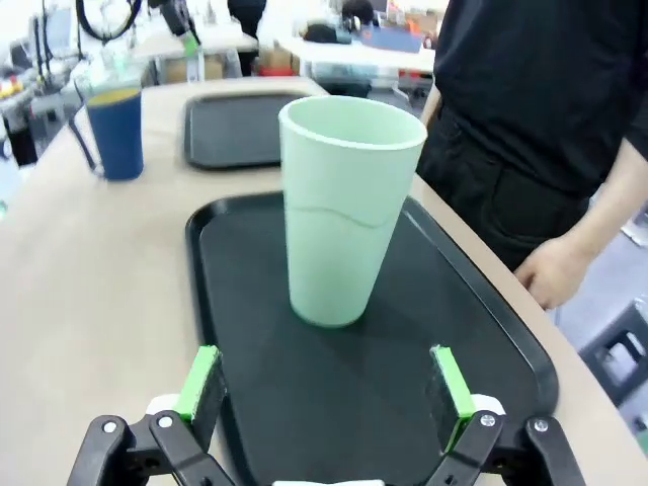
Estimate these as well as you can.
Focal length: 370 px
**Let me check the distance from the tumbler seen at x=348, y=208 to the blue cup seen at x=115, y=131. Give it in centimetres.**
Best guess: 34.4 centimetres.

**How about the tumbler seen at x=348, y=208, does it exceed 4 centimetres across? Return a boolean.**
true

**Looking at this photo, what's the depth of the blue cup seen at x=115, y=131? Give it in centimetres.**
Depth: 38.3 centimetres.

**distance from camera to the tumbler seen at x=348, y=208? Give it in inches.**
8.4 inches from the camera.

